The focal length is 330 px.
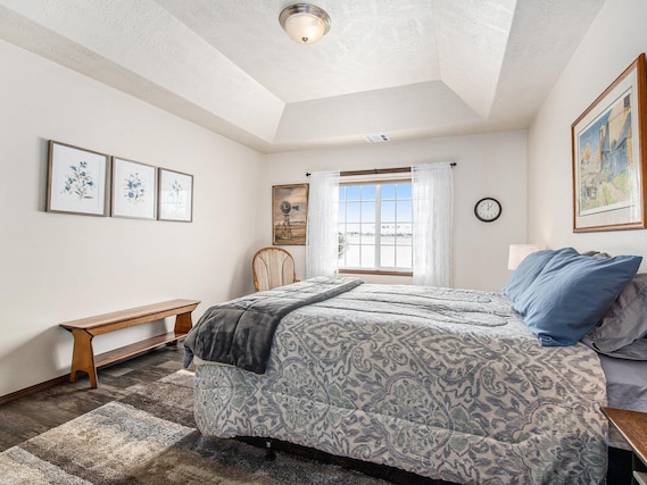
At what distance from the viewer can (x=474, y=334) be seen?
4.87ft

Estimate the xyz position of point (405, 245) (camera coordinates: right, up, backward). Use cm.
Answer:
(114, -5, -456)

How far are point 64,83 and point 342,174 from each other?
3049mm

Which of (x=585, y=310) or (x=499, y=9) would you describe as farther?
(x=499, y=9)

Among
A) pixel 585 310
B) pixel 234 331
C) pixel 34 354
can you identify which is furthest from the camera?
pixel 34 354

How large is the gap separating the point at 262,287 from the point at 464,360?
3.55 m

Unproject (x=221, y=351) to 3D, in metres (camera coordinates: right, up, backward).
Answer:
(-0.55, -0.59, -1.82)

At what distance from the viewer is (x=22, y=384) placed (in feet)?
8.40

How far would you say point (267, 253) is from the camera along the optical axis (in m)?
4.86

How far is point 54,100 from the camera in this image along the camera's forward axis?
273 centimetres

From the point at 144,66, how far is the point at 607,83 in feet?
10.8

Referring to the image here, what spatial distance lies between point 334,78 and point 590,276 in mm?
2980

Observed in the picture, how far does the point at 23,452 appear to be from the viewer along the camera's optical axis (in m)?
1.87

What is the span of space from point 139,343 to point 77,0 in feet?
9.22

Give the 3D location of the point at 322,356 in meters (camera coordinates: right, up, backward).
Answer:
(0.00, -0.57, -1.67)

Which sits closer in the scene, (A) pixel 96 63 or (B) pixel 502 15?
(B) pixel 502 15

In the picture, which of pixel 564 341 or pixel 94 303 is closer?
pixel 564 341

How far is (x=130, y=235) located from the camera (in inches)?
131

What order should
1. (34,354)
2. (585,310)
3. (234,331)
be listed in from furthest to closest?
(34,354), (234,331), (585,310)

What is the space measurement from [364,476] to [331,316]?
0.79 m

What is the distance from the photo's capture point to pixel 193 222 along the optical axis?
13.3 feet

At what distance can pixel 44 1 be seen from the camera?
221cm

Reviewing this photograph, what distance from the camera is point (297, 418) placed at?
170cm
